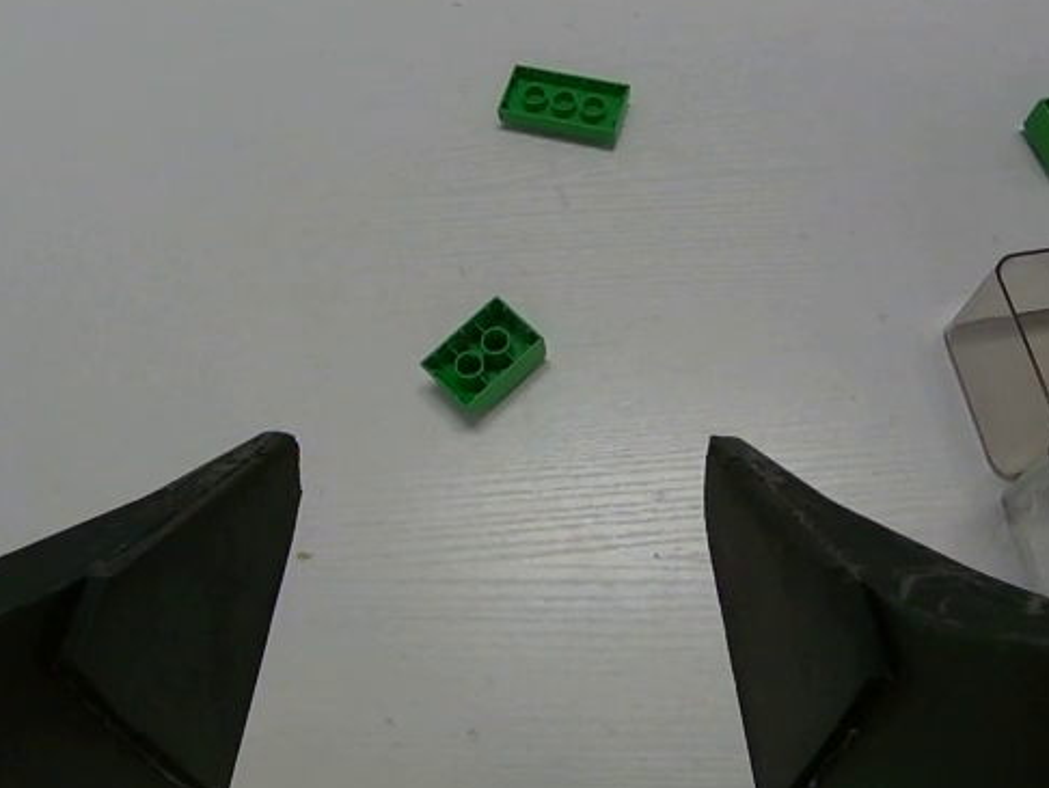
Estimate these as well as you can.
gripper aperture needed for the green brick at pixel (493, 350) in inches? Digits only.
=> 1.9
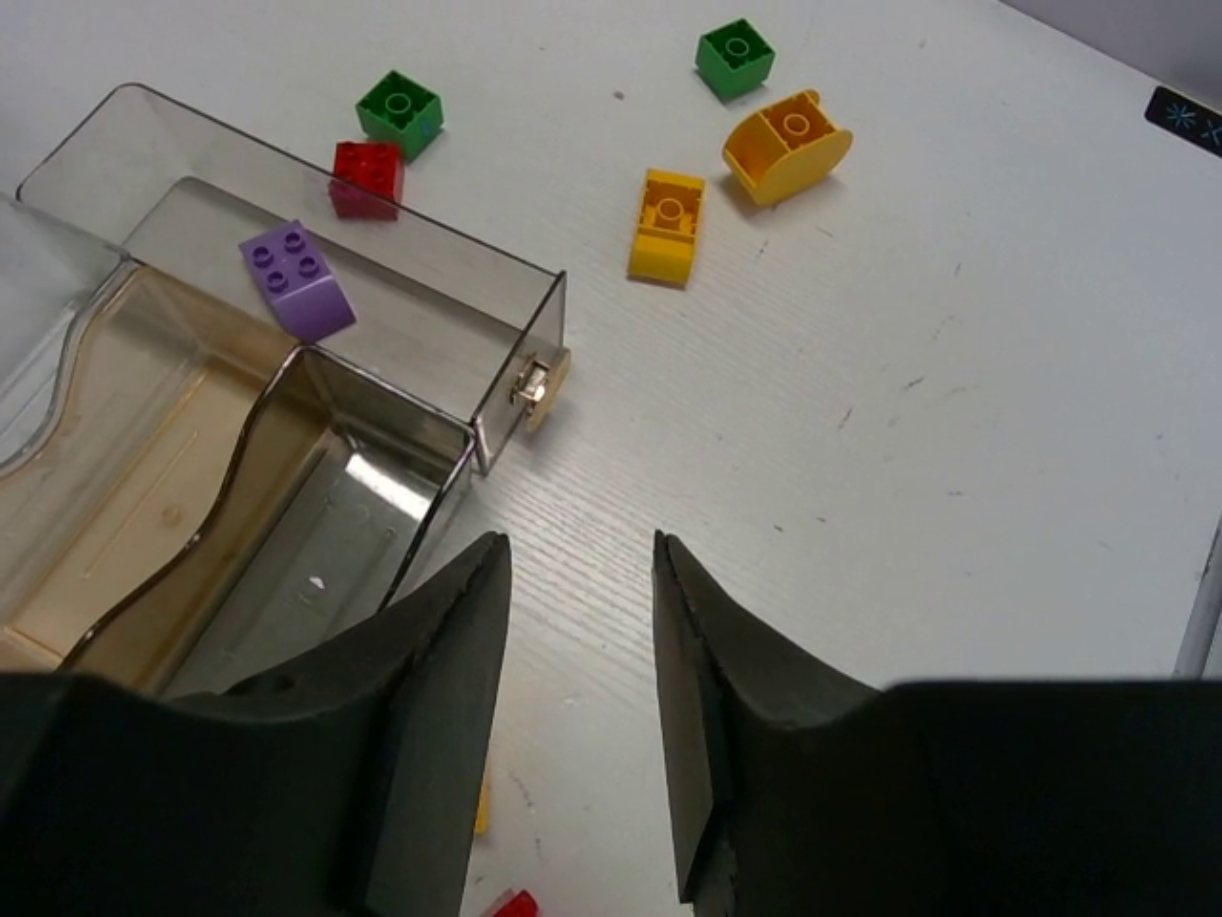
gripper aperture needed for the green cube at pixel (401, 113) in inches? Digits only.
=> 1.6
